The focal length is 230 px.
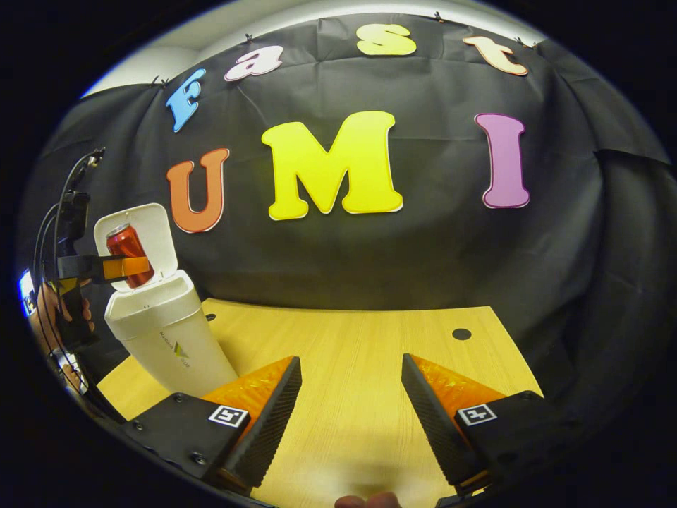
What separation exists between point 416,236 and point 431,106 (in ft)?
1.364

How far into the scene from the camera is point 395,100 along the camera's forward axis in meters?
0.456

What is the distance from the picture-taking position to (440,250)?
0.559 metres

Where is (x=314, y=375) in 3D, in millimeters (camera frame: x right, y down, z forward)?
(-61, 322, 456)

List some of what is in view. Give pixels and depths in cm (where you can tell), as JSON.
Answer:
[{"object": "wooden table", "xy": [359, 396], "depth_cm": 38.6}, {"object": "can", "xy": [127, 252]}]

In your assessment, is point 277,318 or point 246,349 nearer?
point 246,349

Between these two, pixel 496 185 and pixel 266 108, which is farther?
pixel 266 108

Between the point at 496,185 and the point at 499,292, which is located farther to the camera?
the point at 499,292

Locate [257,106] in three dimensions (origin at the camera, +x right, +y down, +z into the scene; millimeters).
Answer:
(-261, -518, 524)

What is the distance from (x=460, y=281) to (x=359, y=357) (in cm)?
37.6

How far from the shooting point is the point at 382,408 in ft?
1.126

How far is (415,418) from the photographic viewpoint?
0.993ft

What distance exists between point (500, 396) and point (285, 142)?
668 mm

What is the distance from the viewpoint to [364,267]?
621mm

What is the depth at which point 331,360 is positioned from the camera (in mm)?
508

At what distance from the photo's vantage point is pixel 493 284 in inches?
22.36

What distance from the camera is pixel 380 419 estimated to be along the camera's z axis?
12.46 inches

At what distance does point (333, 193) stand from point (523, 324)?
832 millimetres
